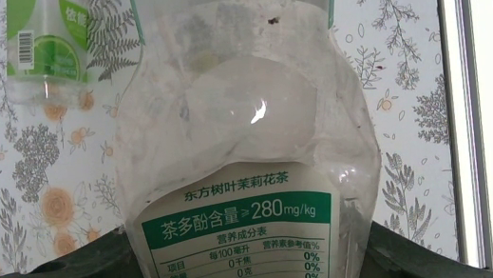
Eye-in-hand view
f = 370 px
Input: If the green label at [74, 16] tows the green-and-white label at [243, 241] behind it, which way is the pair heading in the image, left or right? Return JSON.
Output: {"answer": "left"}
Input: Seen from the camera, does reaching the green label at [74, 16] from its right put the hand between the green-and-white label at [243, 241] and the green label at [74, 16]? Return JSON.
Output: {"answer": "yes"}
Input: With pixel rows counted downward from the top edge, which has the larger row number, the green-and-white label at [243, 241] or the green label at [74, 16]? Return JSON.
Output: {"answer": "the green-and-white label"}
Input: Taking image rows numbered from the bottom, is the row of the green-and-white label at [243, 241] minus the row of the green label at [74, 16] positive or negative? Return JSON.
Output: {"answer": "negative"}
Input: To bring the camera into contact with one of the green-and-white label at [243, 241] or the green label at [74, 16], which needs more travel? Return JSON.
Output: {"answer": "the green label"}
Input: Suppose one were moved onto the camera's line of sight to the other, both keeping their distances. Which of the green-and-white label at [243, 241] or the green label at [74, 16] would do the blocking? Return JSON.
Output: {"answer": "the green-and-white label"}
